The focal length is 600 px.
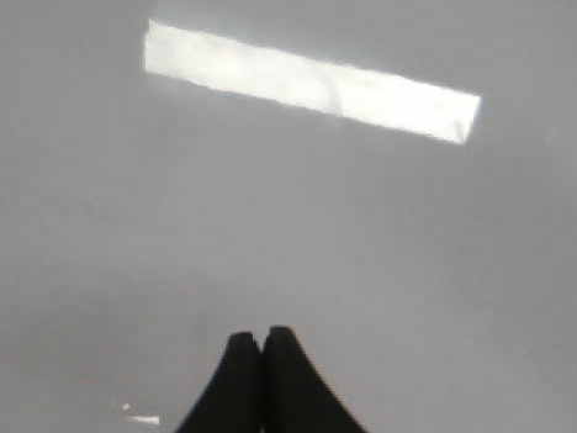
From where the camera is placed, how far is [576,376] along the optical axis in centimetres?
19.9

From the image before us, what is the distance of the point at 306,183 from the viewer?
201 mm

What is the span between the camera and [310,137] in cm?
20.5

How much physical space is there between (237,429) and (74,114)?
0.147m

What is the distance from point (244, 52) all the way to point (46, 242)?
92mm

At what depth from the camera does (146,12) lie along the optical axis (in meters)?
0.208

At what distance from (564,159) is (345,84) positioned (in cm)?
8.0

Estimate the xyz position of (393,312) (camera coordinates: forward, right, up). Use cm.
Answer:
(19.6, 3.4, -3.1)

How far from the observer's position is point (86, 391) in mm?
182

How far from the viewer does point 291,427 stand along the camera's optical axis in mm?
81

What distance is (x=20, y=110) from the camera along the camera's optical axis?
0.195 m

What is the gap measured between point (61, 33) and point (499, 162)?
6.13 inches

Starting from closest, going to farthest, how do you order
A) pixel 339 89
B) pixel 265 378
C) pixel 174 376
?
pixel 265 378
pixel 174 376
pixel 339 89

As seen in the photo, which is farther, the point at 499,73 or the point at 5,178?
the point at 499,73

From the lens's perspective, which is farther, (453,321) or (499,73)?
(499,73)

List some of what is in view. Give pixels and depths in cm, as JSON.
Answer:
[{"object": "board", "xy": [47, 238], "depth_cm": 18.7}]

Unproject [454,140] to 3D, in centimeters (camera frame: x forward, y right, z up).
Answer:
(21.1, 5.7, 2.6)

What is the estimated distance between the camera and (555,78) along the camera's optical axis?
0.221m
